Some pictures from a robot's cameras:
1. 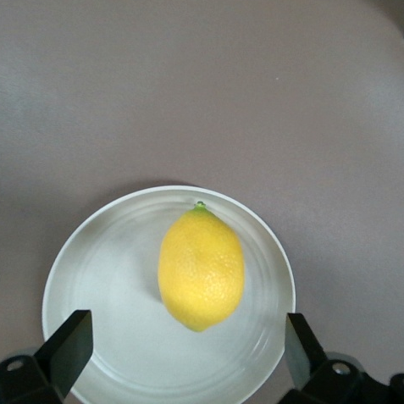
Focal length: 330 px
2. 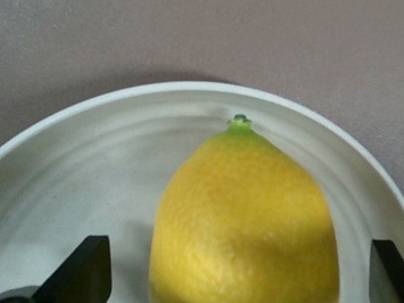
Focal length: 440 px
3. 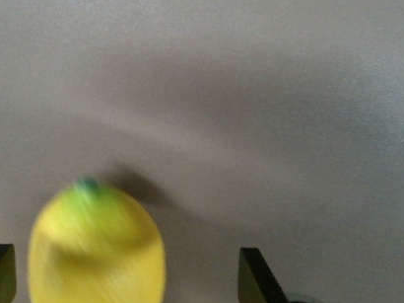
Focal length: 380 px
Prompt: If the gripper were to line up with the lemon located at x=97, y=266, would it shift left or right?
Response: Confirmed: left.

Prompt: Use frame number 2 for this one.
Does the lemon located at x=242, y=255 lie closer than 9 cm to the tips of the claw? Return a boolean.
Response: True

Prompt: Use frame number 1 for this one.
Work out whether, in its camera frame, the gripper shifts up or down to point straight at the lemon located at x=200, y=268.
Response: Up in the wrist-cam view.

